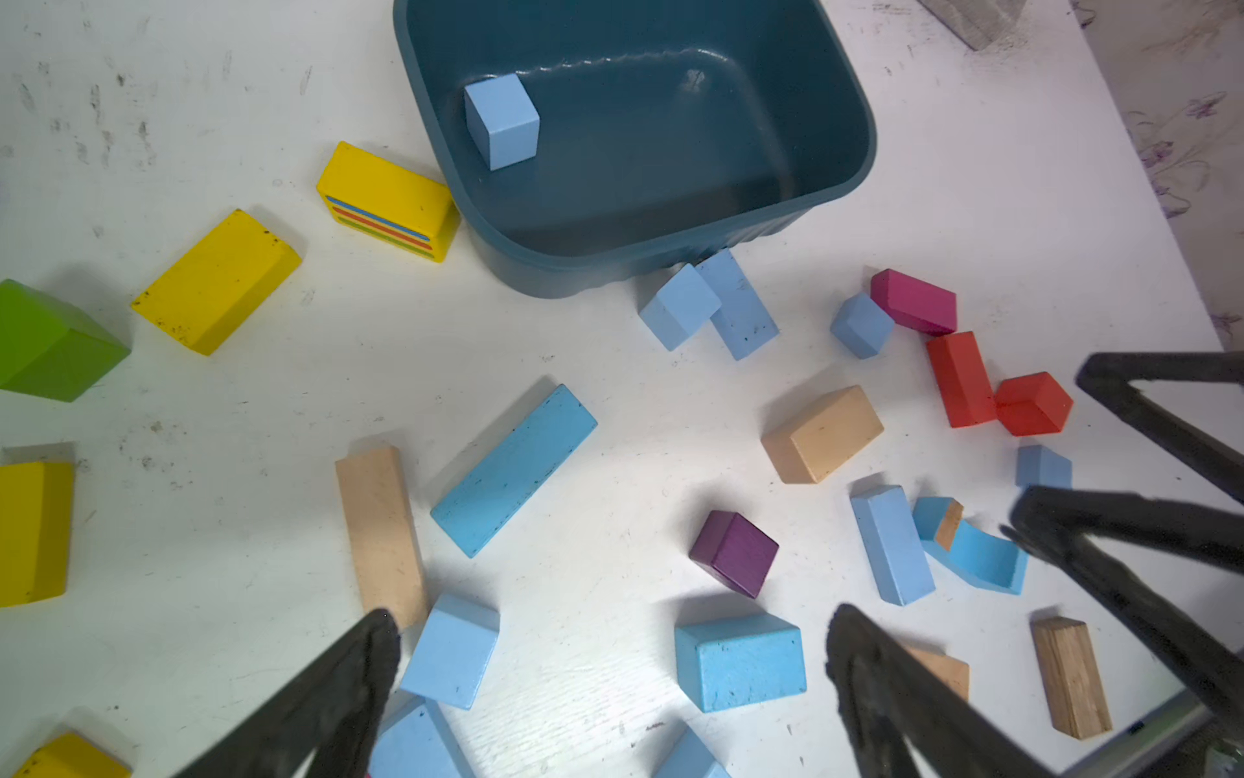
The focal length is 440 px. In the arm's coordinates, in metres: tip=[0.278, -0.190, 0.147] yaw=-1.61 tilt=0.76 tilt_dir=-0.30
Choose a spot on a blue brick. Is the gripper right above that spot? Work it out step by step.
Blue brick: at (740, 660)
Where the gripper would land: (550, 559)
Error right in the picture ~ 0.090 m
Error up in the picture ~ -0.043 m
Picture right, in the arm's axes = (cos(yaw), sin(yaw)) = (cos(-1.61), sin(-1.61)) = (-0.039, -0.999)
Picture up, in the arm's axes = (-sin(yaw), cos(yaw)) = (0.999, -0.039)
Move = error right * picture right + error up * picture up = 0.090 * (-0.039, -0.999) + (-0.043) * (0.999, -0.039) = (-0.046, -0.088) m
New position = tip + move = (0.278, -0.190) + (-0.046, -0.088) = (0.232, -0.278) m
Length of the move = sqrt((-0.046)**2 + (-0.088)**2) = 0.099 m
Lined up (within 0.02 m)? 0.099 >= 0.02, so no
